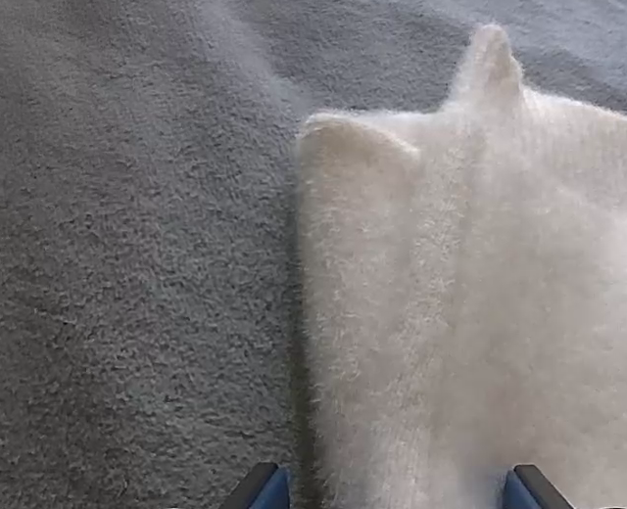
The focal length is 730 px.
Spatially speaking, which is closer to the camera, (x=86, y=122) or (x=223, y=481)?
(x=223, y=481)

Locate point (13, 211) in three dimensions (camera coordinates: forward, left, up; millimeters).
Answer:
(193, 84, 13)

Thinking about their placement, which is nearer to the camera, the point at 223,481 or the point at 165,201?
the point at 223,481

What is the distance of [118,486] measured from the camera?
0.16m

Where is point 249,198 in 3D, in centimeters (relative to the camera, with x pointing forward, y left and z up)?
(21.9, 1.9, 1.7)

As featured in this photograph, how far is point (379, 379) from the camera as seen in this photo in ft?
0.53

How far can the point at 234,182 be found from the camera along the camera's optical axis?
220 millimetres

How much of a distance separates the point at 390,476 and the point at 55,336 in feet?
0.29

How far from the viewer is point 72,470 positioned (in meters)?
0.16

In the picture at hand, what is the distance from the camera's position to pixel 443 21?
1.019 ft

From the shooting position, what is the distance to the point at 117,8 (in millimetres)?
255

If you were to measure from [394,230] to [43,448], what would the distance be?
0.10 meters

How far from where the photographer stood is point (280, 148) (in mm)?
235

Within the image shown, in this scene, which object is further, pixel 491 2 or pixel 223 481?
pixel 491 2

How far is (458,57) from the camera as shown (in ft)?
0.97

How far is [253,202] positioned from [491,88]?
0.09 m

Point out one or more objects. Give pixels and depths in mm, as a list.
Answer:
- fluffy white sweater [600, 332]: 194 mm
- gray blanket [52, 158]: 208 mm

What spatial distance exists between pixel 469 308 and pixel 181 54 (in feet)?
0.46
